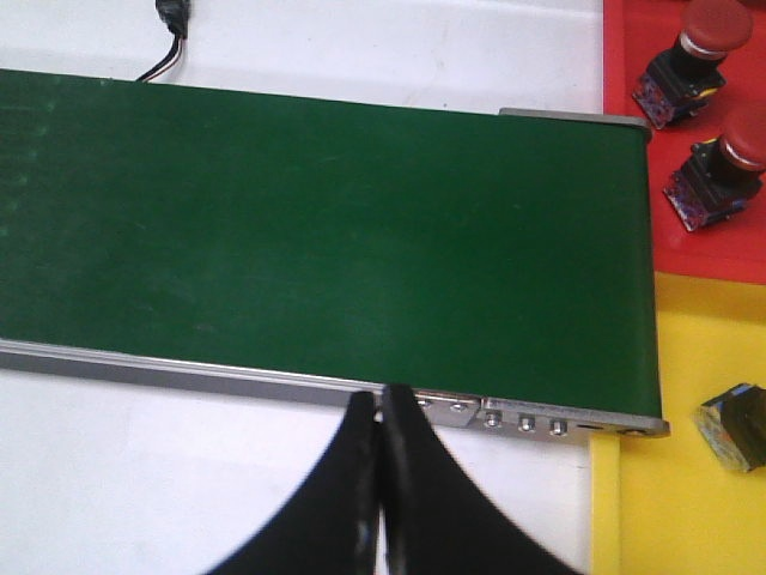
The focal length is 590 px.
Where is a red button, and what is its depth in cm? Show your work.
Position in the image: (719, 24)
Edges: (684, 25), (752, 25)
Apparent size = 752 - 684 = 68 px
True size ≈ 3.6 cm
Depth = focal length × true size / apparent size = 590 × 3.6 / 68 = 31.2 cm
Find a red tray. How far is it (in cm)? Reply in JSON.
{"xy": [727, 250], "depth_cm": 35.0}
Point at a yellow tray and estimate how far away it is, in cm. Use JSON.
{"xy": [674, 514], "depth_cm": 29.7}
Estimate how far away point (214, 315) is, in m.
0.27
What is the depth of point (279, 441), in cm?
31.7
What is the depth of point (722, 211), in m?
0.33
